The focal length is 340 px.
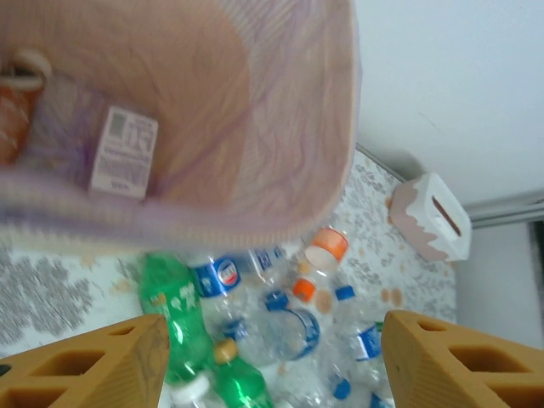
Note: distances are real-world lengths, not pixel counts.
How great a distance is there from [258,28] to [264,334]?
0.356 meters

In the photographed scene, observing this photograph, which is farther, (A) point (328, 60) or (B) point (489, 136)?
(B) point (489, 136)

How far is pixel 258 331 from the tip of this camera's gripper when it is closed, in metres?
0.373

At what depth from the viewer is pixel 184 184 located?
1.052 feet

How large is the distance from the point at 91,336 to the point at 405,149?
79.9 centimetres

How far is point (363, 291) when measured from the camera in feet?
2.045

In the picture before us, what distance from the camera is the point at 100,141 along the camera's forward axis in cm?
34.7

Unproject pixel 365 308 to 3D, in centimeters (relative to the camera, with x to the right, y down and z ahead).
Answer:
(17.9, 19.2, 61.6)

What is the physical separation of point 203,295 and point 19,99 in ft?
0.890

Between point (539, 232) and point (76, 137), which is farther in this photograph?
point (539, 232)

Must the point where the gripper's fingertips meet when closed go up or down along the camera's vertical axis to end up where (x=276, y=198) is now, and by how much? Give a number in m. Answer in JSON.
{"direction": "up", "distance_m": 0.038}

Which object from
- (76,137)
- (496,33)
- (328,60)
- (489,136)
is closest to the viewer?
(328,60)

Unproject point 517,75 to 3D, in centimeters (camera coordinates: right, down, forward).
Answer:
(40.6, -21.1, 54.1)

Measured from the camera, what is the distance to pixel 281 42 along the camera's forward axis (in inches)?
9.77

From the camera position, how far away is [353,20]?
0.686 feet

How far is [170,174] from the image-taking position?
35.4cm

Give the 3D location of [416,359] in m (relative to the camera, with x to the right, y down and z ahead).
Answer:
(0.032, 0.034, 0.073)

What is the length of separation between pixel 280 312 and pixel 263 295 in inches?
1.51

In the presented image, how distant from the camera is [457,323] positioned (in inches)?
33.56

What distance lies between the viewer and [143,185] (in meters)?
0.358

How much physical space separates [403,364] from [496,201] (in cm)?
100.3

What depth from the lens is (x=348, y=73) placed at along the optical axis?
0.197 m

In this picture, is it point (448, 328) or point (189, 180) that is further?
point (189, 180)

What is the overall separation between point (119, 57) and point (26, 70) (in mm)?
88

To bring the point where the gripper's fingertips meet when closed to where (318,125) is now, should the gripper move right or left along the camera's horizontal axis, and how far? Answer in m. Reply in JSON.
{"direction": "right", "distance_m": 0.028}

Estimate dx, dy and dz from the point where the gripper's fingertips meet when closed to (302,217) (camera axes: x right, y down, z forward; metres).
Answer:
(0.013, -0.029, 0.058)

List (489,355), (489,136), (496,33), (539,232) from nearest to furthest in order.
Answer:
(489,355), (496,33), (489,136), (539,232)
